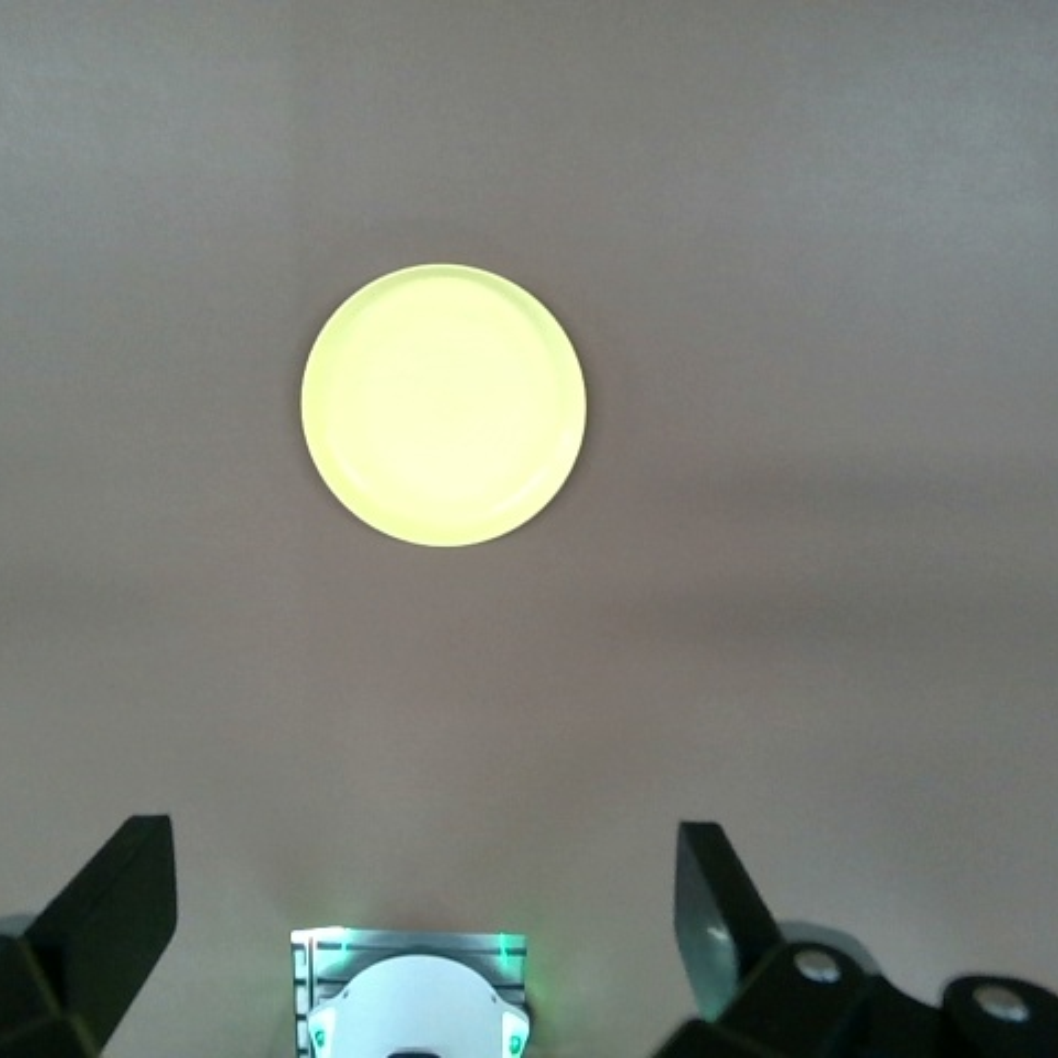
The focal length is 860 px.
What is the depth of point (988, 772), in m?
0.66
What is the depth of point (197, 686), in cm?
63.1
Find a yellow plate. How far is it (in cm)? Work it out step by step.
Pixel: (444, 406)
Endpoints: (303, 405), (585, 405)
Apparent size = 585 - 303 = 282 px
Actual size ≈ 18.4 cm
Depth = focal length * actual size / apparent size = 860 * 18.4 / 282 = 56.1 cm
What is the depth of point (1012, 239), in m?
0.54
